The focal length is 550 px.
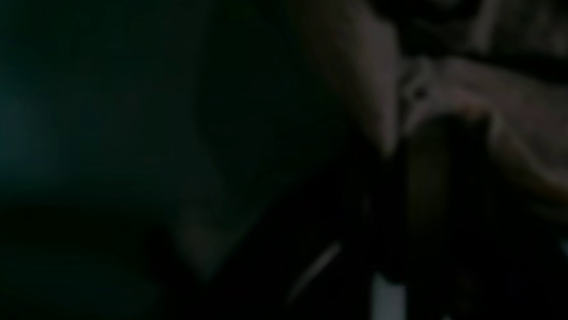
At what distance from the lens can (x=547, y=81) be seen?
0.117m

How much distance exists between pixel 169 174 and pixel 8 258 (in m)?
0.033

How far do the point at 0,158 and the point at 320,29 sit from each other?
0.061 metres

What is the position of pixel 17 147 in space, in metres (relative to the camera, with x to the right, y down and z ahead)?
(-0.045, -0.002, 0.110)

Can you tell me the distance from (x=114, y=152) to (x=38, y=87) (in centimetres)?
1.6

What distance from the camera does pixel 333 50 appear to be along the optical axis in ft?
0.353

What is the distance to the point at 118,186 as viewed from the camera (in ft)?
0.366

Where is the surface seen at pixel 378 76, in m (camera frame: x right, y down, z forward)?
(0.019, -0.016, 0.106)

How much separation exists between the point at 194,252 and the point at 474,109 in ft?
0.210

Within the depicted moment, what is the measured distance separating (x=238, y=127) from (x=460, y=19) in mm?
50

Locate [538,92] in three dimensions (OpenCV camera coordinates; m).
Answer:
(0.057, -0.016, 0.116)

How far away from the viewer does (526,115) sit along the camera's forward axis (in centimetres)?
11.4

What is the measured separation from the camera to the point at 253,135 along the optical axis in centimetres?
11.2

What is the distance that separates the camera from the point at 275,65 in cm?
11.0

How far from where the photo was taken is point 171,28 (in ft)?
0.354

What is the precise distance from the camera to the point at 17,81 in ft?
0.356

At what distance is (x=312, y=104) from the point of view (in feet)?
0.362

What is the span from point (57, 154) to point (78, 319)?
3.3 centimetres
